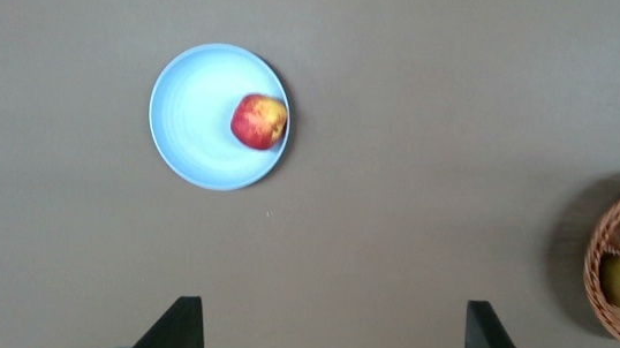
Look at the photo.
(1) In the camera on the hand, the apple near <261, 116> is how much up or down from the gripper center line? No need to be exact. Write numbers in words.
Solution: eight centimetres up
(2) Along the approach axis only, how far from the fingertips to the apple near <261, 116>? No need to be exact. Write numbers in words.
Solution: forty-one centimetres
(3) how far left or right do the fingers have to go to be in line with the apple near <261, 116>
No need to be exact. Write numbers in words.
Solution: twelve centimetres left
